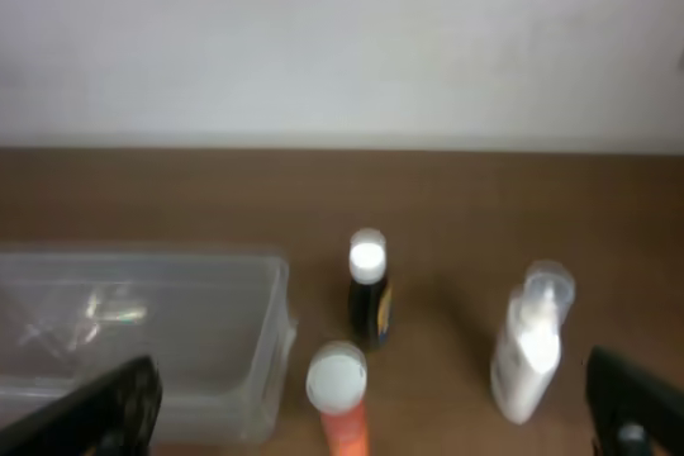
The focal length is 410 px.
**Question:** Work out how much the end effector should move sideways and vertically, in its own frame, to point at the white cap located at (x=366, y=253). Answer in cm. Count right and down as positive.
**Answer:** 0.7, 8.7

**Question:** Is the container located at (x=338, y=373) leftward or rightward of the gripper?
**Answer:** left

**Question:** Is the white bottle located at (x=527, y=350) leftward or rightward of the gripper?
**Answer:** right

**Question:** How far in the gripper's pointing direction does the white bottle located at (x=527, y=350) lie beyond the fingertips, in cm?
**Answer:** 14.9

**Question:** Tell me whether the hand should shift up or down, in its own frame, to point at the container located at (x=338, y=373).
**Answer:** down

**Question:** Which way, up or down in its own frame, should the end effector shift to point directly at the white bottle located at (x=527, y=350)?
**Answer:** down

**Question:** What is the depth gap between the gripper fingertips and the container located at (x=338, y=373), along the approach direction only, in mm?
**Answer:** 105

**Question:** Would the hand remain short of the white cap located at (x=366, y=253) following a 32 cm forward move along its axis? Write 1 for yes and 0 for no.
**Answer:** 0

